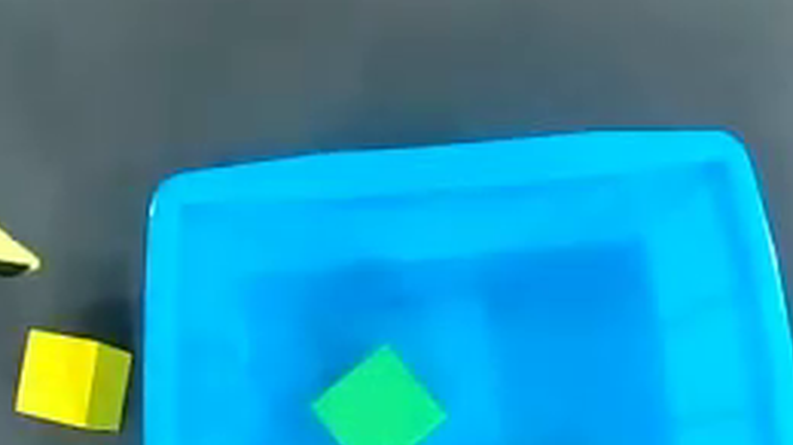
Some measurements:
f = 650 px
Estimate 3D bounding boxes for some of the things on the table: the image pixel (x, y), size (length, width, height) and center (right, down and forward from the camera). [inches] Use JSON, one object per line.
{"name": "yellow cube", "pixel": [77, 382], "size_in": [1.3, 1.2, 1.2], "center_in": [-4.5, 2.2, 8.2]}

